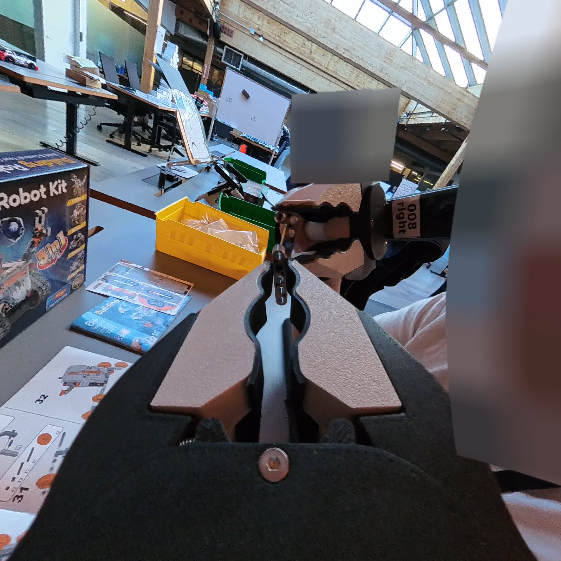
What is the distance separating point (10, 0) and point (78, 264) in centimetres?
637.2

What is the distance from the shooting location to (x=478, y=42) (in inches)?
191.82

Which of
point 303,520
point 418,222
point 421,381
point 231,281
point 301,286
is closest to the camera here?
point 303,520

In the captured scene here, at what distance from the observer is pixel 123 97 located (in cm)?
389.1

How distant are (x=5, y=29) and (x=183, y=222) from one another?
19.802 feet

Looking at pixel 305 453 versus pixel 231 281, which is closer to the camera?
pixel 305 453

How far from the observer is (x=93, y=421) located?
0.061 m

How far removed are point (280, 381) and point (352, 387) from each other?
0.440 m

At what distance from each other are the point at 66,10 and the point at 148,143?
2762 mm

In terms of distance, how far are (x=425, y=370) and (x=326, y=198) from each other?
0.133m

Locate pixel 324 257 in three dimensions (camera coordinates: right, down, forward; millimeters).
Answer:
(31, -16, 181)

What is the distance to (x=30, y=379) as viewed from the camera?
0.324 meters

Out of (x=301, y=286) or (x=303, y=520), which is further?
(x=301, y=286)

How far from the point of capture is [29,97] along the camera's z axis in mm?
4074

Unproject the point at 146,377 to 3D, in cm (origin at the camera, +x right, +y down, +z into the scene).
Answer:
(-3.7, 2.7, 7.1)

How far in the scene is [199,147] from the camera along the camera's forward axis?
1.375m

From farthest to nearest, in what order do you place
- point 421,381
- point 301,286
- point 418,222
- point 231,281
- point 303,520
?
point 231,281 > point 418,222 > point 301,286 > point 421,381 > point 303,520

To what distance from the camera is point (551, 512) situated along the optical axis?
19.8 centimetres

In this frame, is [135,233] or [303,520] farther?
[135,233]

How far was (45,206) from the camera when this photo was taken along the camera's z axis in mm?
329

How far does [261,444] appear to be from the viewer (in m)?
0.052

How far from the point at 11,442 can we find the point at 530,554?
412mm

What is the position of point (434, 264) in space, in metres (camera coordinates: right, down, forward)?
(3.018, -0.317, 4.971)
